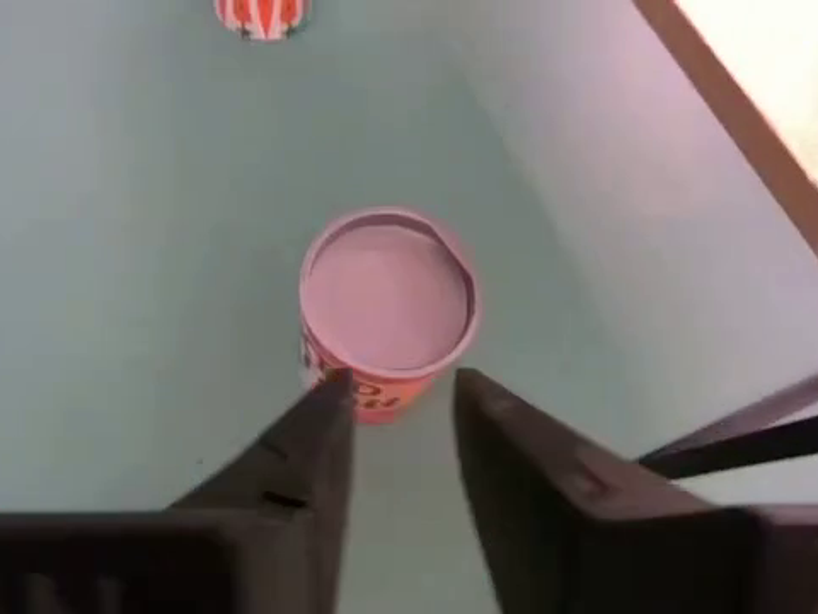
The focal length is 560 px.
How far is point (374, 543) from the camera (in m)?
0.237
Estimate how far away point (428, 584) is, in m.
0.233
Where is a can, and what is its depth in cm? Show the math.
Position in the image: (387, 280)
Opposite edges: (300, 316), (479, 316)
Size in pixels = 479 − 300 = 179 px
Physical size ≈ 6.1 cm
Depth = focal length × physical size ÷ size in pixels = 560 × 6.1 ÷ 179 = 19.1 cm
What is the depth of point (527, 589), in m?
0.072
